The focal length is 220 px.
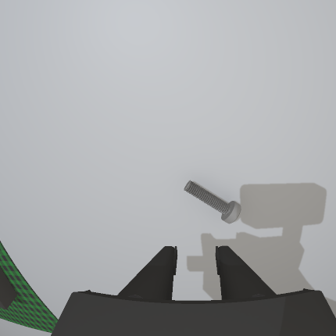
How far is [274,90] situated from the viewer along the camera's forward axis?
123 mm

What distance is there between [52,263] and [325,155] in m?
0.266

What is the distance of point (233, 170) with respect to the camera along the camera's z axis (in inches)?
5.62

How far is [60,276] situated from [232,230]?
0.187 meters

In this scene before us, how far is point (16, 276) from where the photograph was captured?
8.75 inches

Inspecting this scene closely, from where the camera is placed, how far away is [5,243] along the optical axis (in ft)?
0.681

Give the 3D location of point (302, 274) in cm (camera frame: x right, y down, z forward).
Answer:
(12.1, 10.0, 16.3)

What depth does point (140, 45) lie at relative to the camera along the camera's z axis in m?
0.127

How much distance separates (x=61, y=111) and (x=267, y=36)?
0.149 metres

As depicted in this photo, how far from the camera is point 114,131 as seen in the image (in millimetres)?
147

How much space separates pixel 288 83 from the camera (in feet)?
0.393

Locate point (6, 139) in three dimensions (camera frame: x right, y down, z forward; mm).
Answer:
(-145, -24, 163)

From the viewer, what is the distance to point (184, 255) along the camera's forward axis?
0.556 ft

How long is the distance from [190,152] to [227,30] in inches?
3.21

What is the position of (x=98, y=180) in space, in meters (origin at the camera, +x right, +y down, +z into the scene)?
(-0.052, 0.009, 0.160)

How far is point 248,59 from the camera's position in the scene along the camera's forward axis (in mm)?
120

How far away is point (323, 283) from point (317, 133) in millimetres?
157
